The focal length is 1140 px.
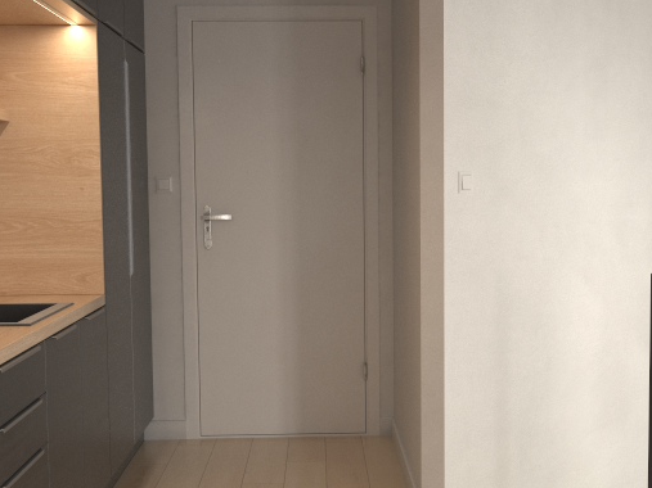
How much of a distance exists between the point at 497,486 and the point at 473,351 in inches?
22.1

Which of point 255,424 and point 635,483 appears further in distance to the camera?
point 255,424

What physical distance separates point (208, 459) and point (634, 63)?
2621 mm

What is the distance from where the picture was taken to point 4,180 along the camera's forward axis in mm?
4405

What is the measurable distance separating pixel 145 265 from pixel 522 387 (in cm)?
201

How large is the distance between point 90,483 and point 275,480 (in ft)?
3.29

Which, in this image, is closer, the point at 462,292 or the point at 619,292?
the point at 462,292

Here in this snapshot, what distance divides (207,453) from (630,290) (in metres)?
2.10

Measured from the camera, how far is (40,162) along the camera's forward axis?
4404mm

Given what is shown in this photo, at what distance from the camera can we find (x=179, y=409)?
5699 millimetres

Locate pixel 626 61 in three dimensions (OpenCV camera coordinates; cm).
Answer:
(130, -79, 492)

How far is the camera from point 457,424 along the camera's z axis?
4.15 metres

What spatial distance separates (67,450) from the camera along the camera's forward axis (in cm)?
374

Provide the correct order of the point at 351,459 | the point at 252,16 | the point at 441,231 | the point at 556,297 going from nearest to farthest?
the point at 441,231
the point at 556,297
the point at 351,459
the point at 252,16

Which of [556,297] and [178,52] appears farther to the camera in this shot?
[178,52]

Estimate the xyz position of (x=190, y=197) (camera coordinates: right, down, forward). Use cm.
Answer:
(-66, -23, 563)

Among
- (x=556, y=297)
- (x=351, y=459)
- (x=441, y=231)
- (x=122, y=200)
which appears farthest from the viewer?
(x=351, y=459)

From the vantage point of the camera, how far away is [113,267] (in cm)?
464

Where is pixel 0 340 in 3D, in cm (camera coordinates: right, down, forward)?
(-89, 27, 314)

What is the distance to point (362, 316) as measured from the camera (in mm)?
5681

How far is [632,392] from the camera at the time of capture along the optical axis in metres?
5.06

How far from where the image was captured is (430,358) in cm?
413

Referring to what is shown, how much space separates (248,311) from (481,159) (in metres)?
1.87
